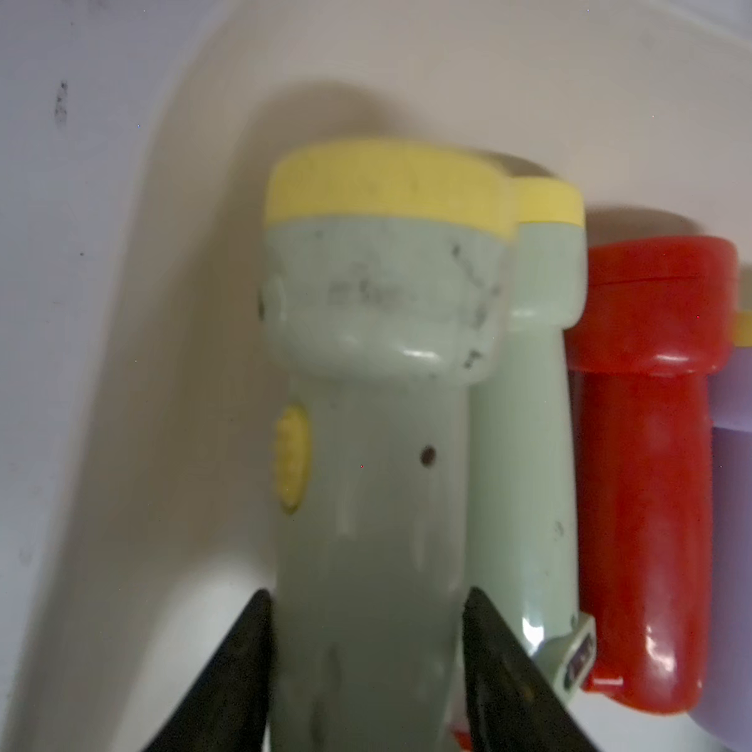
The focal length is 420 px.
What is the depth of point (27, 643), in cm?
11.6
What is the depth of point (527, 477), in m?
0.105
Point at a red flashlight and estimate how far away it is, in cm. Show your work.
Pixel: (650, 338)
Edge pixels: (619, 702), (657, 238)
Span in pixels = sqrt((657 - 619)^2 + (702 - 238)^2) = 466 px
Real span ≈ 11.8 cm
Depth = focal length * real span / span in pixels = 420 * 11.8 / 466 = 10.6 cm
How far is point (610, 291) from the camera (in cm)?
11.5
